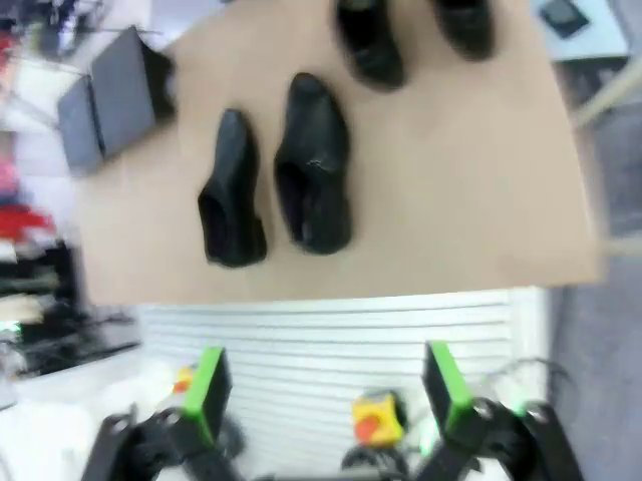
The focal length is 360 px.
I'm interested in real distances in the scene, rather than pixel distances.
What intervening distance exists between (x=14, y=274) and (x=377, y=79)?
198.3cm

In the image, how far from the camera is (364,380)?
664mm

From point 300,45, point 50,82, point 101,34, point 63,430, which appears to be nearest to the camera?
point 300,45

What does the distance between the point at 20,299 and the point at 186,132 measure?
165.8cm

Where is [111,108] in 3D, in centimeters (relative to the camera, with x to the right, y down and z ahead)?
(-45.6, -30.6, 66.6)

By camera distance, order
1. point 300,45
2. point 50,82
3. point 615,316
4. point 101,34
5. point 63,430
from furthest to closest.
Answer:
point 101,34
point 50,82
point 615,316
point 63,430
point 300,45

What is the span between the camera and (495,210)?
410mm

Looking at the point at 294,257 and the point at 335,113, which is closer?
the point at 335,113

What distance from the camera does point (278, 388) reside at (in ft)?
2.534

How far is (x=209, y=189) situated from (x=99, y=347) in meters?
3.152

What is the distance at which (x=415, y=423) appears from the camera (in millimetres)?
596

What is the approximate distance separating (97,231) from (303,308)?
61.3cm

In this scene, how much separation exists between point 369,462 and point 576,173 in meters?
0.628

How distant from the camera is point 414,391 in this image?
61.0 cm

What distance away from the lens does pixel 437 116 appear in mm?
434

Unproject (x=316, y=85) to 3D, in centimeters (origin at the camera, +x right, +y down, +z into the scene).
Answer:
(-0.5, -23.1, 48.1)

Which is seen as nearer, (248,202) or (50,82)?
(248,202)

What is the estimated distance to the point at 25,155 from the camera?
355.1cm

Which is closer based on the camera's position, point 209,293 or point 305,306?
point 209,293

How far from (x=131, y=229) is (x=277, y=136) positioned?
451 mm

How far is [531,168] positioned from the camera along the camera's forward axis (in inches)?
15.07

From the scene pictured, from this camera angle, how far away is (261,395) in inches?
31.50

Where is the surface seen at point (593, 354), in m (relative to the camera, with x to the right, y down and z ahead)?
(0.996, 0.386, 1.023)
